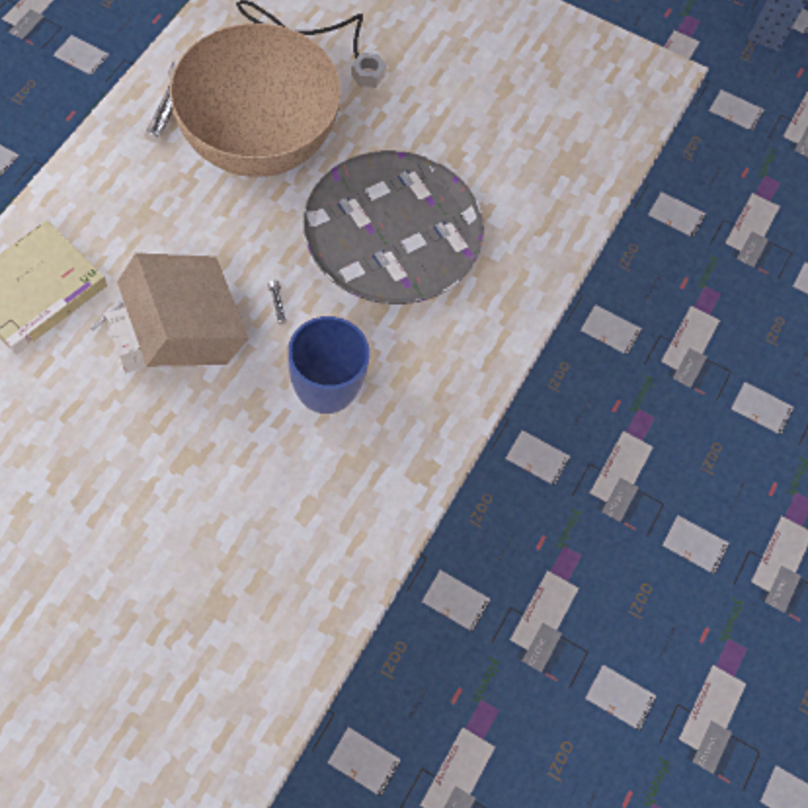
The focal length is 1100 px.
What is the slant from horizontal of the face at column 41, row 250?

0 degrees

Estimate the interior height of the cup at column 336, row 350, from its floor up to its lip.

68 mm

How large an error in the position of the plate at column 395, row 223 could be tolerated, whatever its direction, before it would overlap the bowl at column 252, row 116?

24 mm

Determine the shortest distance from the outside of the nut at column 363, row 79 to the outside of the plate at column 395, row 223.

97 mm

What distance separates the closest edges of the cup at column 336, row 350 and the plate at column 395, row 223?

62 mm

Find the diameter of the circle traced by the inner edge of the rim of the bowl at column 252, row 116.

165 mm

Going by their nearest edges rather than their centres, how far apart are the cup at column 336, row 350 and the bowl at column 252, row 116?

175 mm

